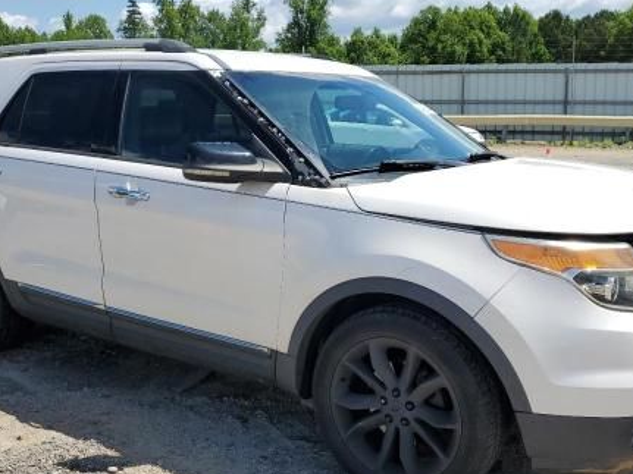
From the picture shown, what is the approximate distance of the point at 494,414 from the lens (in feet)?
9.93

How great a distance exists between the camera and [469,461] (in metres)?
3.06

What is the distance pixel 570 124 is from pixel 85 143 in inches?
836

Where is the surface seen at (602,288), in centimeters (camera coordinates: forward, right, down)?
(284, 103, 19)

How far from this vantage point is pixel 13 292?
15.7 feet

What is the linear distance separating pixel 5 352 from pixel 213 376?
1477 millimetres

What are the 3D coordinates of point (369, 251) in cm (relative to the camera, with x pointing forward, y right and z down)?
(319, 21, 6)

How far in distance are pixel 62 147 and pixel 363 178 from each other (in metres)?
1.90

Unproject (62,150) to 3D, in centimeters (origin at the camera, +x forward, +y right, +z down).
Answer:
(446, -142, -48)

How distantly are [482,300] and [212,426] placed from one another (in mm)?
1824

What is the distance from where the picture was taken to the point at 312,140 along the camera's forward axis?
147 inches

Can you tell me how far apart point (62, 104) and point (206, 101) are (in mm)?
1147

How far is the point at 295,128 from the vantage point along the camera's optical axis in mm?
3743

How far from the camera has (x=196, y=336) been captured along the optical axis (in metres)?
3.87

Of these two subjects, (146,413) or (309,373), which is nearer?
(309,373)

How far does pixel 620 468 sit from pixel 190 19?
209 feet

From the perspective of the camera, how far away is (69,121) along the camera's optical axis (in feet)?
14.8

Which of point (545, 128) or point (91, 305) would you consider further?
point (545, 128)

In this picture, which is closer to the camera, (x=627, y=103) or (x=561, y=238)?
(x=561, y=238)

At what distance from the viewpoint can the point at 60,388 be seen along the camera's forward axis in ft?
15.3

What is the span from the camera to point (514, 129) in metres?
26.8

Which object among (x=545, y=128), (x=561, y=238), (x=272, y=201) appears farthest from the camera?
(x=545, y=128)

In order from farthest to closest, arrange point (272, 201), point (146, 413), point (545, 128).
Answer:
point (545, 128)
point (146, 413)
point (272, 201)
